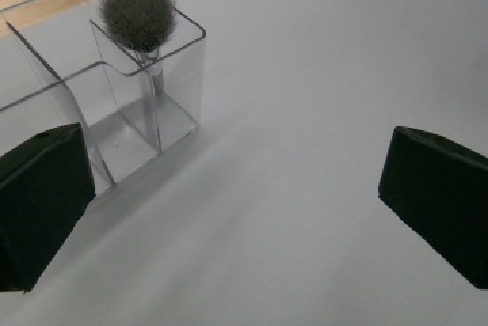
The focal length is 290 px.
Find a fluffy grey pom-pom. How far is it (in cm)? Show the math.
Location: (138, 19)
Edges: (107, 26), (174, 26)
Apparent span = 174 − 107 = 67 px
True span ≈ 2.4 cm
Distance from the camera = focal length × true span ÷ apparent span = 290 × 2.4 ÷ 67 = 10.4 cm
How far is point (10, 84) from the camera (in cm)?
17.8
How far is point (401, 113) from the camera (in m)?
0.266
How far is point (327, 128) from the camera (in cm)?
25.1
